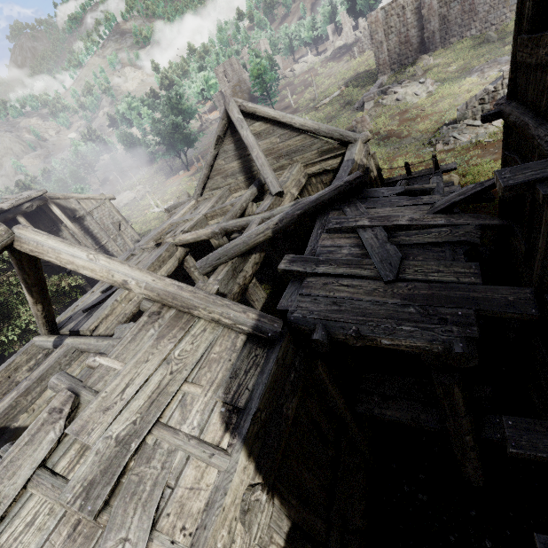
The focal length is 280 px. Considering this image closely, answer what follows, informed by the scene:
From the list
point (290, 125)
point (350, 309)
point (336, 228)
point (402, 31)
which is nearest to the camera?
point (350, 309)

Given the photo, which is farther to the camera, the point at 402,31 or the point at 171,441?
the point at 402,31

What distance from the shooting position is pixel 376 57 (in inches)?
1293

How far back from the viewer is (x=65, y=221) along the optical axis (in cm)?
2174

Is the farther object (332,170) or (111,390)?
(332,170)

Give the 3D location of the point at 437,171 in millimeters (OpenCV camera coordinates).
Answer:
(7377, -4619, 12960)

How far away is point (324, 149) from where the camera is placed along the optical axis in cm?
1136

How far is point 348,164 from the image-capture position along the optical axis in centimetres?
953

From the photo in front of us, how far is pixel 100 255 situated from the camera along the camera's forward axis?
4.92 metres

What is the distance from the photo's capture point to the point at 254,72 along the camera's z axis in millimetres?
50415

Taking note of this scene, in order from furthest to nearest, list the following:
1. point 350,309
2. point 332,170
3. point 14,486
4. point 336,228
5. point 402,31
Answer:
point 402,31
point 332,170
point 336,228
point 350,309
point 14,486

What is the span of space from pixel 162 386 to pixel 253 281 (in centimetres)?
449

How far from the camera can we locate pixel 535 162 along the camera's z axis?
10.3ft

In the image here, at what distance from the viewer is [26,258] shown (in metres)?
5.49

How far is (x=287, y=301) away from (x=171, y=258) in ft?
23.1

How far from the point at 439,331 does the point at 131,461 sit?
420 centimetres

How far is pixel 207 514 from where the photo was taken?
2980 millimetres

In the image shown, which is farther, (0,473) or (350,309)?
(350,309)

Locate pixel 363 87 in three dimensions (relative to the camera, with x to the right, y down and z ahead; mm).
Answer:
(11409, -23919, 36830)

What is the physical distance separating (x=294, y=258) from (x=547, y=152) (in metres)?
3.81

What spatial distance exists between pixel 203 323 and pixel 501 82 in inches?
836

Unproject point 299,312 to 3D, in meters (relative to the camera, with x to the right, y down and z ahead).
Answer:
(0.42, 0.65, 4.76)

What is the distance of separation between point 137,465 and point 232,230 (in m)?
7.56
